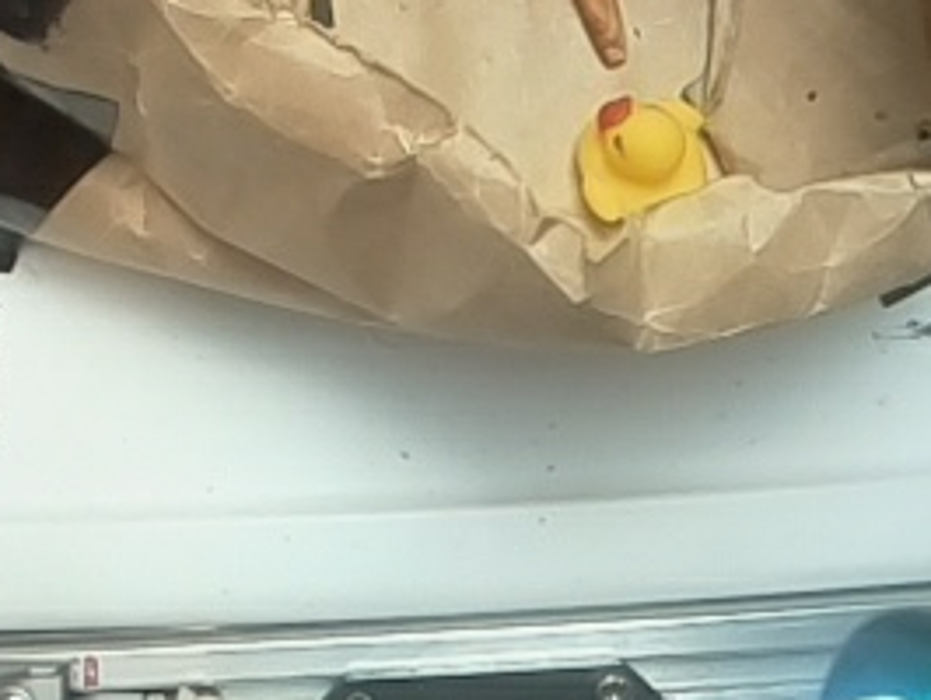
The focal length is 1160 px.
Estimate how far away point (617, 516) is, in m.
0.29
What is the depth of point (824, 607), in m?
0.29
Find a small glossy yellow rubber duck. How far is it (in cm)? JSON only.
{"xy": [649, 155], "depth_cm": 28.8}
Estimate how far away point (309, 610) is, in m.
0.29
